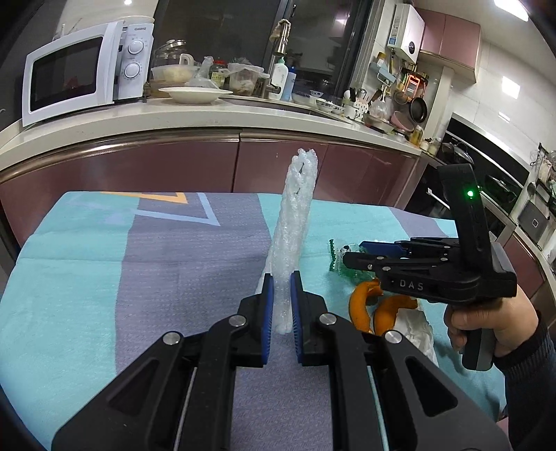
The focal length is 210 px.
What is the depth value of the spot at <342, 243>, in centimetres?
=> 28.1 centimeters
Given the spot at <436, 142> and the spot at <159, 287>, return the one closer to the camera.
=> the spot at <159, 287>
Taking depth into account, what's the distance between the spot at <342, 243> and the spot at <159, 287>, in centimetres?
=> 22.7 centimeters
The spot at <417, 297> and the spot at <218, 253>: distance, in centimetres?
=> 19.1 centimeters
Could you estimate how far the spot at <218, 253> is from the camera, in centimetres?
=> 21.9 centimeters
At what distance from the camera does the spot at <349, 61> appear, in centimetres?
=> 131.5 centimeters
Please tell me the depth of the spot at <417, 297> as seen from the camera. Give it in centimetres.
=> 13.3 centimeters
